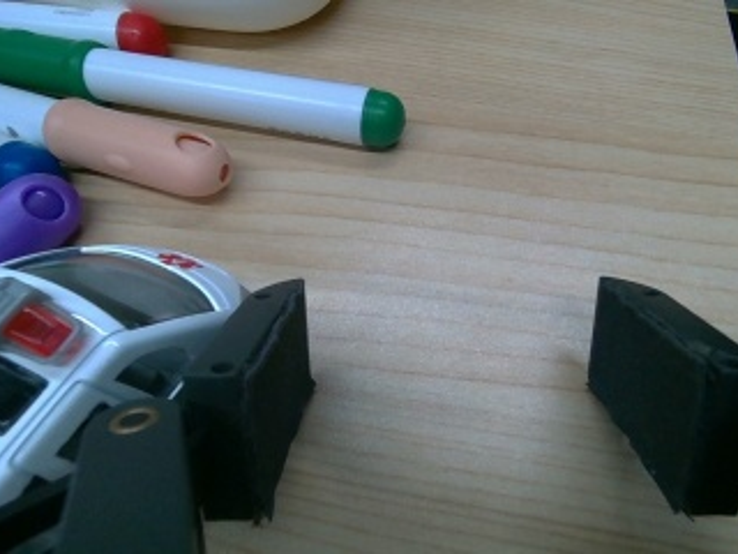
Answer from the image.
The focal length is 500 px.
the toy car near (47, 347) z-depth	3.1 inches
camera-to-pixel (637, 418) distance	3.0 inches
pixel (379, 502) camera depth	3.8 inches
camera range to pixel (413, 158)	5.5 inches
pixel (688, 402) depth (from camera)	2.5 inches
